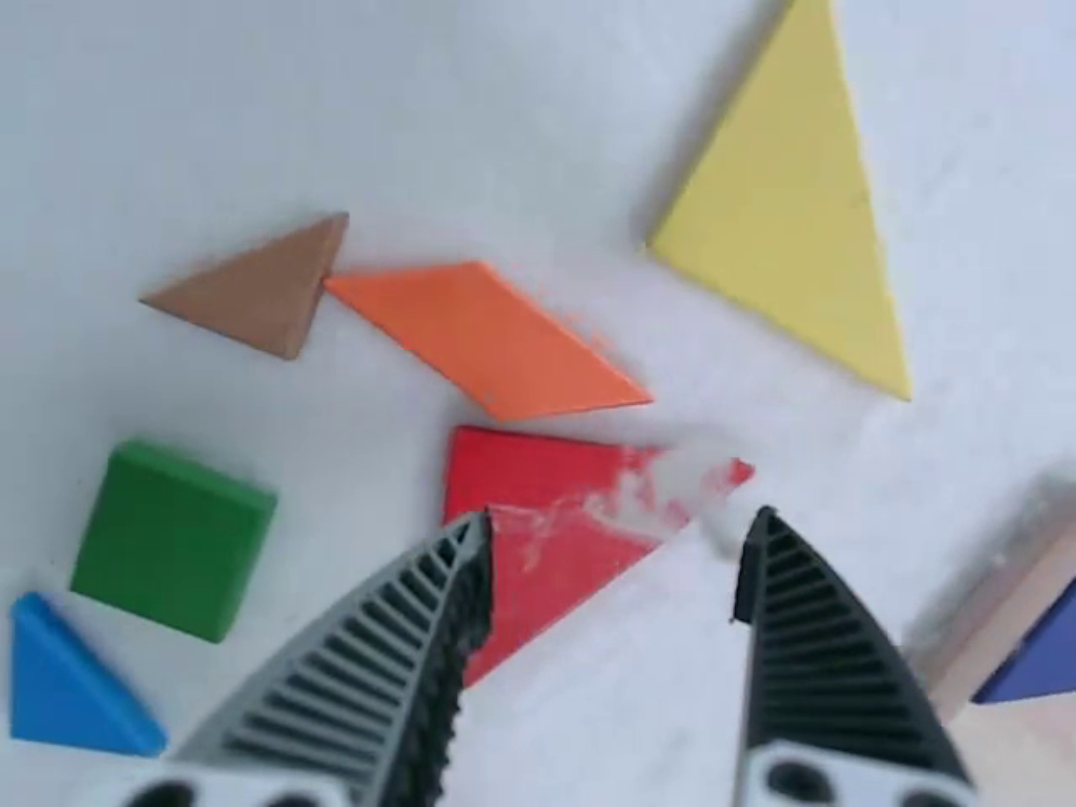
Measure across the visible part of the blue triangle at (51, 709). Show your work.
Real size ≈ 2.5 cm
Edge pixels: (21, 738), (103, 661)
Apparent size = √((103 − 21)² + (738 − 661)²) = 112 px
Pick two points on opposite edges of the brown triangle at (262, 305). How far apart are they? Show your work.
Real size ≈ 2.5 cm
Edge pixels: (241, 253), (285, 358)
Apparent size = √((285 − 241)² + (358 − 253)²) = 114 px
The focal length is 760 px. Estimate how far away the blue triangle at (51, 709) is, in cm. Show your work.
Depth = focal length × real size / apparent size = 760 × 2.5 / 112 = 17.0 cm
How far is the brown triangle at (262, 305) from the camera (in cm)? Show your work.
Depth = focal length × real size / apparent size = 760 × 2.5 / 114 = 16.7 cm
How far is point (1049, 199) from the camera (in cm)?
17.3
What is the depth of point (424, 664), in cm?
9.3
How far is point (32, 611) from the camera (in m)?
0.173
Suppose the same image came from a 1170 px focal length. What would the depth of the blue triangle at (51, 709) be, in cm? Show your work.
Depth = focal length × real size / apparent size = 1170 × 2.5 / 112 = 26.1 cm
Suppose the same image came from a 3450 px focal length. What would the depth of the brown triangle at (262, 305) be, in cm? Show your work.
Depth = focal length × real size / apparent size = 3450 × 2.5 / 114 = 75.7 cm
